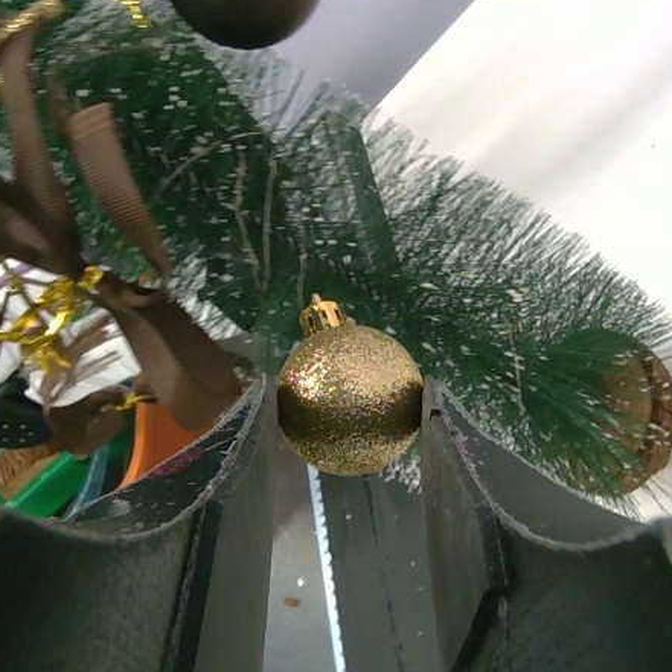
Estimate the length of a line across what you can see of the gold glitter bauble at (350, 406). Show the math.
Real size ~ 3.7 cm
Edges: (350, 325), (350, 474)
Size in the image = 474 - 325 = 149 px
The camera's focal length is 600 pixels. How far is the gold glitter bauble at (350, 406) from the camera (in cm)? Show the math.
Depth = focal length * real size / size in the image = 600 * 3.7 / 149 = 14.9 cm
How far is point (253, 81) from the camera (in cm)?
18.6
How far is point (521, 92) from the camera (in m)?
0.496
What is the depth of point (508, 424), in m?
0.225
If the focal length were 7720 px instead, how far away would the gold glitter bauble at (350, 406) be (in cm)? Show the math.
Depth = focal length * real size / size in the image = 7720 * 3.7 / 149 = 191.7 cm
